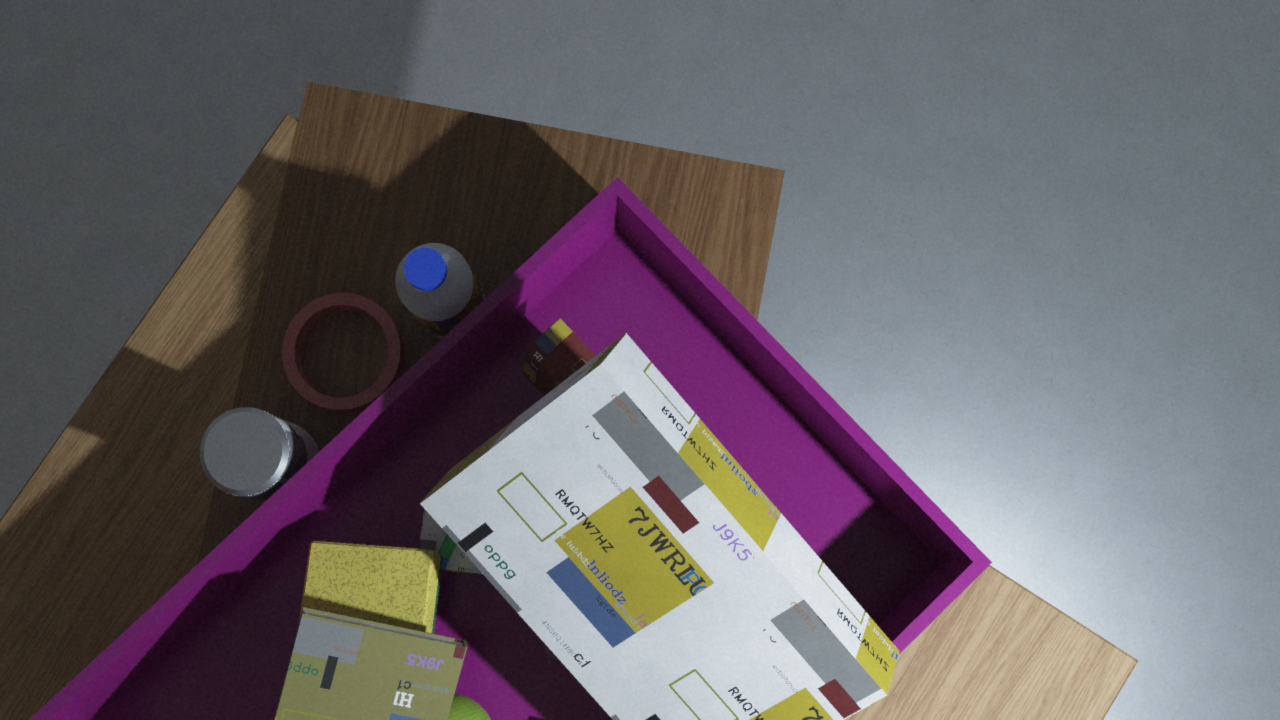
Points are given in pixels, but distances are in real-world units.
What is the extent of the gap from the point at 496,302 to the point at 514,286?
1.8 centimetres

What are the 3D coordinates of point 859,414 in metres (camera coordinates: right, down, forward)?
(0.276, 0.068, 1.928)

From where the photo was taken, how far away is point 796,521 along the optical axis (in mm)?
1245

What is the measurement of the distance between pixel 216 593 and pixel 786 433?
18.58 inches

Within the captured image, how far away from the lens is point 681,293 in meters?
1.270

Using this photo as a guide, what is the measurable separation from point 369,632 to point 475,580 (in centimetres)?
15.9

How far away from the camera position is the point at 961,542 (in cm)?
112.7

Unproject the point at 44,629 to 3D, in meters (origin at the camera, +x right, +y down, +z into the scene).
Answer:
(-0.480, 0.217, 1.236)

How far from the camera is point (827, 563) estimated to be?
1.241m

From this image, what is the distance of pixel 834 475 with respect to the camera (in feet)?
4.102

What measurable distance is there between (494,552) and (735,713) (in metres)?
0.205

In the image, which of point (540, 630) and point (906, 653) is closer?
point (540, 630)

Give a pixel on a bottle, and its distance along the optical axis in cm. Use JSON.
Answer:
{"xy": [437, 287], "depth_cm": 112.5}

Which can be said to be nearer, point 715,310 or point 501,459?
point 501,459

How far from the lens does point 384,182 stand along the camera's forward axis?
4.222 ft

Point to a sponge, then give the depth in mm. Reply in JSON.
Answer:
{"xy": [374, 583], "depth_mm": 1159}

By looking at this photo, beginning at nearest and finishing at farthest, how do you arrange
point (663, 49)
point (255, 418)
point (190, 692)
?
1. point (255, 418)
2. point (190, 692)
3. point (663, 49)

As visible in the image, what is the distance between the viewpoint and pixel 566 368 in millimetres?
1177

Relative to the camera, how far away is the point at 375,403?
3.742 feet
